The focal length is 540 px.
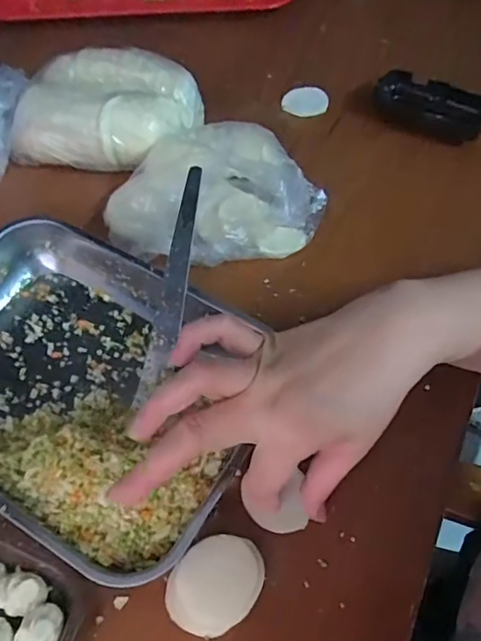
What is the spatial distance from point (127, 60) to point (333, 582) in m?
0.462

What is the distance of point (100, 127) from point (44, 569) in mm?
351

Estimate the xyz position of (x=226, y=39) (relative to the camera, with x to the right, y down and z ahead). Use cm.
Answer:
(-1.9, -36.4, 72.2)

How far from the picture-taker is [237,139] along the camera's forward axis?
0.453 m

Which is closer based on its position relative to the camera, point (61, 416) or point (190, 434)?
point (190, 434)

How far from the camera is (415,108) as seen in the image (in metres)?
0.554

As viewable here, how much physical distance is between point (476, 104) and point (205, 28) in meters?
0.353

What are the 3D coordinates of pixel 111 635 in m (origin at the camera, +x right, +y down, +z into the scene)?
(-0.074, 0.180, 0.301)

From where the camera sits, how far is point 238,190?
0.471m

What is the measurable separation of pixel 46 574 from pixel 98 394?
4.76 inches

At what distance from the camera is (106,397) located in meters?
0.379

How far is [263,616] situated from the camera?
0.305 m

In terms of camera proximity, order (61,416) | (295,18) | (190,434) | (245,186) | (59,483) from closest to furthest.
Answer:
(190,434), (59,483), (61,416), (245,186), (295,18)

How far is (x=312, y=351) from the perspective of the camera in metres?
0.287

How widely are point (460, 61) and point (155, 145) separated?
54.1cm

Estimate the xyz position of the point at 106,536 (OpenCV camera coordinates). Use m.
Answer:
(-0.076, 0.124, 0.303)

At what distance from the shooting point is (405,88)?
56.1 cm

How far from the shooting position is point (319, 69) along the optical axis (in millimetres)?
774

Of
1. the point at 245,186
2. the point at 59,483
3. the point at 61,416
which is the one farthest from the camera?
the point at 245,186

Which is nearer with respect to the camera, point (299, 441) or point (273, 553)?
point (299, 441)

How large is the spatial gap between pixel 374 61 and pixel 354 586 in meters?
0.687

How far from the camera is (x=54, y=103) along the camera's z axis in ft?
1.606

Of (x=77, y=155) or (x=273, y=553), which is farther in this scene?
(x=77, y=155)
